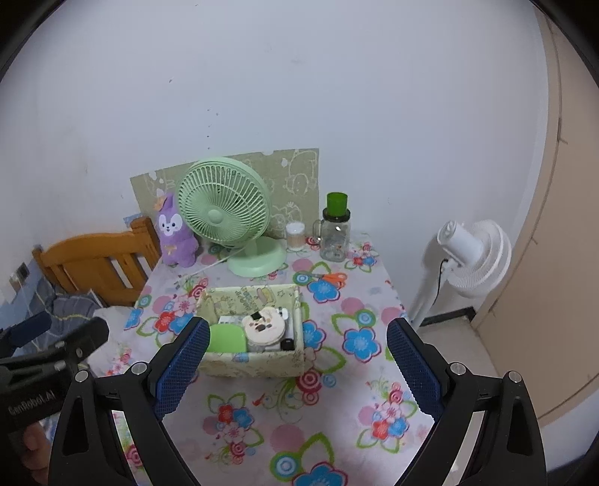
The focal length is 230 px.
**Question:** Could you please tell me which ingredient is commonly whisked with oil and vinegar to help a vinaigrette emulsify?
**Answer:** Mustard

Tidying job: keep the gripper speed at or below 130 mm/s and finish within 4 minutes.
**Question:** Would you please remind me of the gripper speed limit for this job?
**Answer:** 130 mm/s

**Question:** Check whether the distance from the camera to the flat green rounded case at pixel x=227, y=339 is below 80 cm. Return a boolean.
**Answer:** true

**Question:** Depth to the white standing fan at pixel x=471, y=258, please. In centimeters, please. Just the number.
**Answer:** 61.9

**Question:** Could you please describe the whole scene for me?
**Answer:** A table with a colourful flower-patterned cover stands against a pale wall, holding a fan, a purple rabbit-like figure, a jar and an open box of small items. A white fan stands to the right, and a wooden piece of furniture is on the left. Dark gripper jaws with blue pads reach in from the bottom of the view.

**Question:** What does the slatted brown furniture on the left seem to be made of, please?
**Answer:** Wood

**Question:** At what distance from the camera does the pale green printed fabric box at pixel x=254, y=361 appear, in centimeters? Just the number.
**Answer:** 33.8

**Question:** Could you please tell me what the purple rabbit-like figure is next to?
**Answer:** It is next to the mint-green fan on the table.

